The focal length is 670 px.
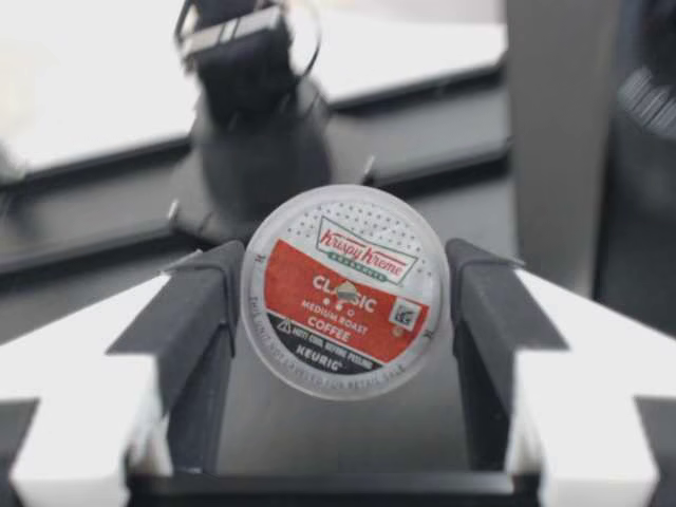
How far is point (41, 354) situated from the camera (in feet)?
0.240

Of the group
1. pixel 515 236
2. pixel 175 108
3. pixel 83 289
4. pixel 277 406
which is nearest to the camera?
pixel 515 236

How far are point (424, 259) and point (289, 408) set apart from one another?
37.5 cm

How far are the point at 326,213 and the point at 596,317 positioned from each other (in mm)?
56

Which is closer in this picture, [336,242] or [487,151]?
[336,242]

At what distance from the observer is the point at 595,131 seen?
338 millimetres

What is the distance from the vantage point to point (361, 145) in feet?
2.199

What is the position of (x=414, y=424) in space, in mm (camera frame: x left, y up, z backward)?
(-53, -108, -451)

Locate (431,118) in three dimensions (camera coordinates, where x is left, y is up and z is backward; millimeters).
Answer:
(-106, 159, -739)

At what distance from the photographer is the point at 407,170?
647 mm

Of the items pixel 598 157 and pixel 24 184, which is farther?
pixel 24 184

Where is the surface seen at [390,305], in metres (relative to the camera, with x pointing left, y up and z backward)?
(-0.010, -0.008, -0.122)

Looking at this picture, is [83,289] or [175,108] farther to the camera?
[175,108]

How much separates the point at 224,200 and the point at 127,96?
0.403 metres

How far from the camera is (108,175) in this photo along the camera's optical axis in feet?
2.565

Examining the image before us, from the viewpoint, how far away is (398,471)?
425mm

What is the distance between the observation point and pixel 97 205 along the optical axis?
73.6cm

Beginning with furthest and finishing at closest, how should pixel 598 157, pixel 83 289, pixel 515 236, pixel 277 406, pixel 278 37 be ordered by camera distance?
pixel 83 289
pixel 278 37
pixel 277 406
pixel 515 236
pixel 598 157

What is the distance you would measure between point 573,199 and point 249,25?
30.2 centimetres

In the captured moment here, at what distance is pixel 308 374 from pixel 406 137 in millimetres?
617

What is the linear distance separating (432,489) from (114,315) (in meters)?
0.046

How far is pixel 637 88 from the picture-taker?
252 millimetres

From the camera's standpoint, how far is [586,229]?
1.265 ft
